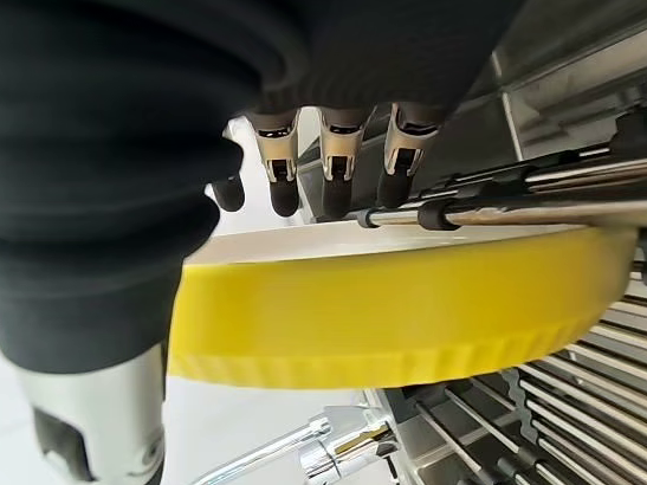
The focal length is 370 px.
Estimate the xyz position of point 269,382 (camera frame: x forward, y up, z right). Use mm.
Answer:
(115, -44, -17)

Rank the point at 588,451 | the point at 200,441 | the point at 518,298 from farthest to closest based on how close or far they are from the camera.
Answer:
the point at 200,441, the point at 588,451, the point at 518,298

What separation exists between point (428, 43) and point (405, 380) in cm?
8.5

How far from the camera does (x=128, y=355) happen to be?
6.0 centimetres

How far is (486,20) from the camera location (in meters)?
0.072

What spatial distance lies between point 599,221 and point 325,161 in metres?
0.100

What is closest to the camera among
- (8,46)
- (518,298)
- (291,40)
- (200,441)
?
(8,46)

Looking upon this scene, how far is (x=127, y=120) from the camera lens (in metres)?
0.047

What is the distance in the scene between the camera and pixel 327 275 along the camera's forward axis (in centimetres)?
10.9

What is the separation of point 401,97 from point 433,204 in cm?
8.4

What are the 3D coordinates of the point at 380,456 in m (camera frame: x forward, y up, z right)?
(0.404, -0.231, 0.061)

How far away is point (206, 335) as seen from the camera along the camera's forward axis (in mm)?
114

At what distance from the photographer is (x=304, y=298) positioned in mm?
108

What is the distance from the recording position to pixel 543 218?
127mm

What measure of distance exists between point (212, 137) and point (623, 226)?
12.2 centimetres

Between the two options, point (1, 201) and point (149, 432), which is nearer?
point (1, 201)

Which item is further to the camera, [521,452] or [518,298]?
[521,452]

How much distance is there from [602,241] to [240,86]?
11.6cm

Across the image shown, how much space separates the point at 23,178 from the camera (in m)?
0.041

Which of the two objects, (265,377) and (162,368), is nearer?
(162,368)

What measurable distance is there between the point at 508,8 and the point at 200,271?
0.330 ft

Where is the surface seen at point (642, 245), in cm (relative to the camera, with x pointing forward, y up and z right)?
(13.7, -0.1, 10.9)

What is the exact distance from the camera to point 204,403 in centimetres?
53.4
